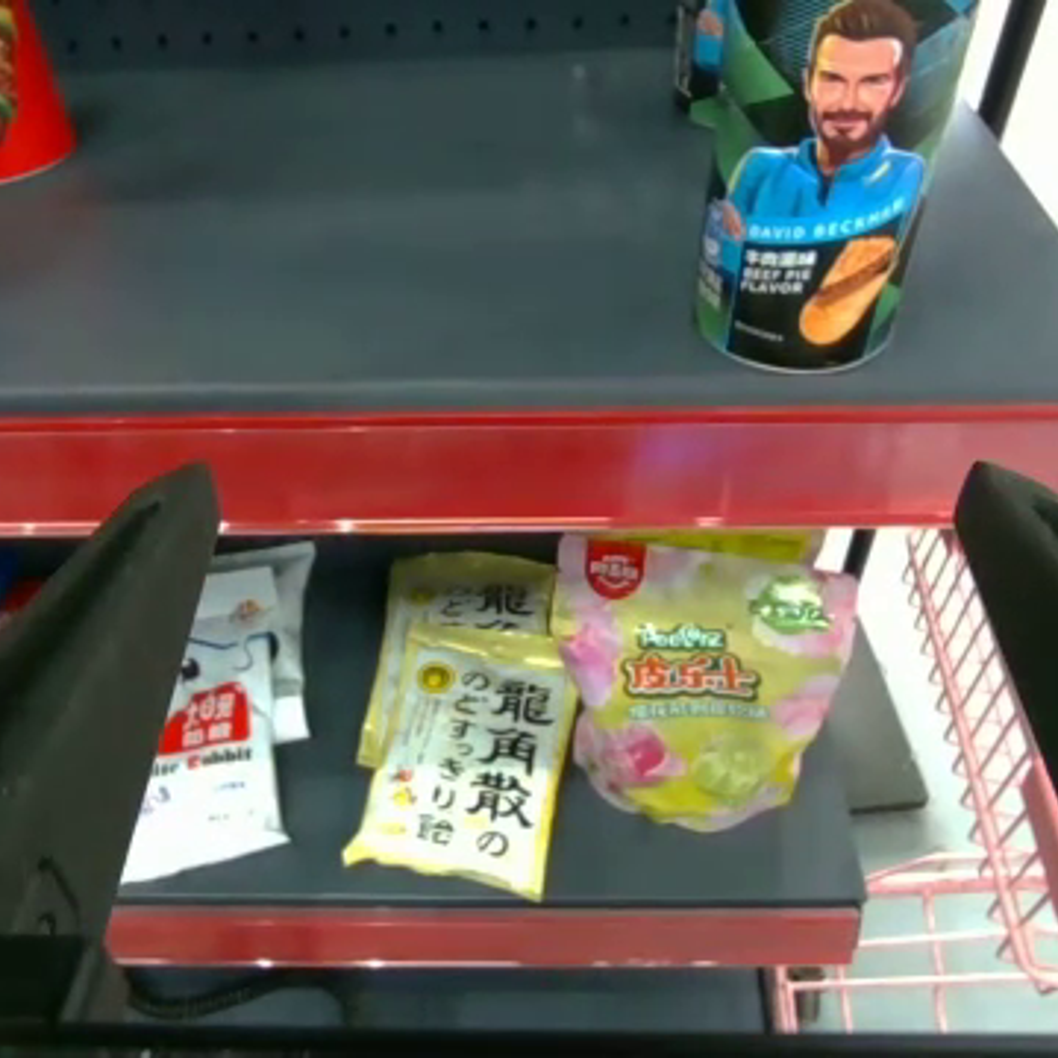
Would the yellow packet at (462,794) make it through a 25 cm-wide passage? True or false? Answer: True.
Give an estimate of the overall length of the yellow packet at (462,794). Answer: 18.3 cm.
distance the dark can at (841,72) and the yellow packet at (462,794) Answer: 53.7 cm.
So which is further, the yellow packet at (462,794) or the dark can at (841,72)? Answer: The yellow packet.
